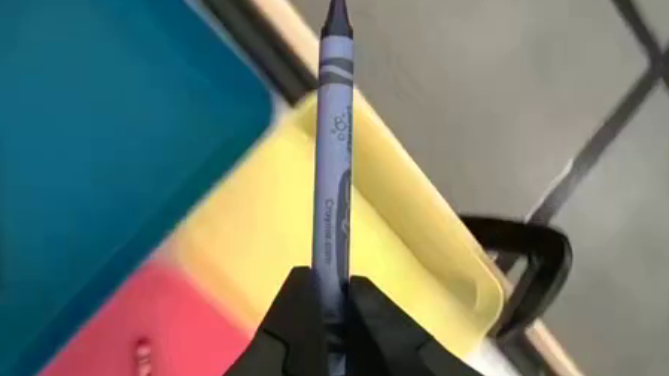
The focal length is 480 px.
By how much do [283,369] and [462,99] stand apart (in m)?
1.212

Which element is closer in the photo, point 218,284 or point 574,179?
point 218,284

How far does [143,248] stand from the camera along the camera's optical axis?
275 mm

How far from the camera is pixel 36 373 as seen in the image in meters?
0.246

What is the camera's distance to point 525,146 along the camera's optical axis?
1297 millimetres

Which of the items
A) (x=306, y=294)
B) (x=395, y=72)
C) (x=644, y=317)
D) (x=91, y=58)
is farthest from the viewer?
(x=644, y=317)

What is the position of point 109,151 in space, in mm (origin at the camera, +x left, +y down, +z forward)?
(132, -22, 271)

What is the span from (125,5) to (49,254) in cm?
15.0

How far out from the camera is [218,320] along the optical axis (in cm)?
30.5

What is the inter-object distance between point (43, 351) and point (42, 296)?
0.102ft

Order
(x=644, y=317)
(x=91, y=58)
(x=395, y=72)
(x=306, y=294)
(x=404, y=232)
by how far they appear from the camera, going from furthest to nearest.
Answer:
(x=644, y=317) → (x=395, y=72) → (x=404, y=232) → (x=91, y=58) → (x=306, y=294)

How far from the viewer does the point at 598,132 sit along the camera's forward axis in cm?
140.8

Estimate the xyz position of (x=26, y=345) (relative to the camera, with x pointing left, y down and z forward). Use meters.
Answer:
(0.176, 0.090, 0.252)

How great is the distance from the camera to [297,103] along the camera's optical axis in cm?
31.3

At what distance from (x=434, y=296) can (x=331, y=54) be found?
244mm

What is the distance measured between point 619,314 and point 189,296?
4.969 ft

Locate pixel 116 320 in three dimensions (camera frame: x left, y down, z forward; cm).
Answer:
(13.3, 8.0, 27.7)

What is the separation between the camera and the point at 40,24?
0.838 ft

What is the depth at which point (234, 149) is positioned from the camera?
0.302 m

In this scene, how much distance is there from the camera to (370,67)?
1.099m

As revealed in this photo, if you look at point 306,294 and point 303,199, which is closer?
point 306,294

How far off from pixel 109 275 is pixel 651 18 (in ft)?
5.541

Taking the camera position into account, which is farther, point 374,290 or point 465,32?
point 465,32
